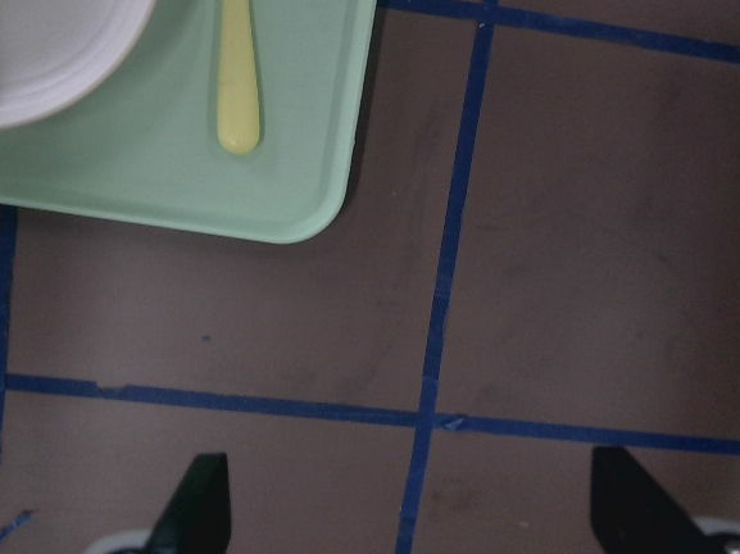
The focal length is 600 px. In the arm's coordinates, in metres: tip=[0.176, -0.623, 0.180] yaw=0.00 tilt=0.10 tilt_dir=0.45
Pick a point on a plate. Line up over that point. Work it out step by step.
Plate: at (69, 3)
Where the gripper would land: (357, 330)
Offset right in the image ≈ -0.145 m
Offset up in the image ≈ 0.177 m
Image right, in the arm's axes = (cos(yaw), sin(yaw)) = (cos(0.00), sin(0.00)) = (1.000, 0.000)
Image up, in the arm's axes = (-sin(yaw), cos(yaw)) = (0.000, 1.000)
Move = offset right × image right + offset up × image up = -0.145 × (1.000, 0.000) + 0.177 × (0.000, 1.000) = (-0.145, 0.177) m
New position = tip + move = (0.176, -0.623) + (-0.145, 0.177) = (0.031, -0.446) m
Length of the move = √((-0.145)² + 0.177²) = 0.229 m
Lined up before the move (within 0.02 m)? 0.229 ≥ 0.02, so no
